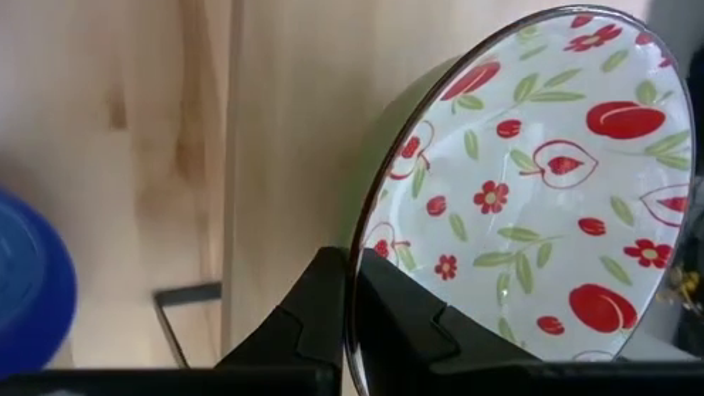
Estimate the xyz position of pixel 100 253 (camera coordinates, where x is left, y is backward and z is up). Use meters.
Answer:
(0.156, -0.269, -0.034)

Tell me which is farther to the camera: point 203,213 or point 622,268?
point 203,213

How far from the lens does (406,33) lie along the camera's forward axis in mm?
166

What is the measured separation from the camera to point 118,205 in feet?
0.882

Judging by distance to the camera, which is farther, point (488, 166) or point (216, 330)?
point (216, 330)

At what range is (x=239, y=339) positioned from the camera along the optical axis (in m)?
0.160

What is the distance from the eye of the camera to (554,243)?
171 millimetres

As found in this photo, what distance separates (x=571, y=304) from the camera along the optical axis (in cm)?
16.7

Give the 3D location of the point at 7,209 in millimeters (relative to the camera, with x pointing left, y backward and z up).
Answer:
(181, -224, -6)

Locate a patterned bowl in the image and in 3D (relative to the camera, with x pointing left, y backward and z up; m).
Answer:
(528,185), at (-0.062, -0.167, 0.005)

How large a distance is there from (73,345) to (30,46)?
0.593 ft

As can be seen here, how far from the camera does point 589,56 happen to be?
0.137m

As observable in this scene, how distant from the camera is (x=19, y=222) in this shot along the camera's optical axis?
229mm

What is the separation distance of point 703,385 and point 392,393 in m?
0.048

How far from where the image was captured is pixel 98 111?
0.246 metres

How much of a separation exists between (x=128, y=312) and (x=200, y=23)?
193mm

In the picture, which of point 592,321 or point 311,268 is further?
point 592,321

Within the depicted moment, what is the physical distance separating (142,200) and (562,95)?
23.9 centimetres
